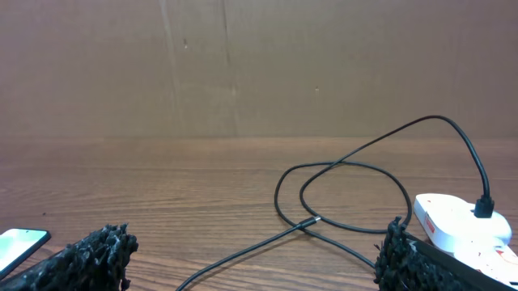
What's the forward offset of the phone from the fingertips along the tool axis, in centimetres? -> 20.0
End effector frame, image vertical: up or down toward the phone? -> down
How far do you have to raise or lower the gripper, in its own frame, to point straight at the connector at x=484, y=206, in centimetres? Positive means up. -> -9.5
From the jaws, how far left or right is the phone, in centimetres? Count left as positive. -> 32.8
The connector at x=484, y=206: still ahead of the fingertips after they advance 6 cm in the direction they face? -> yes
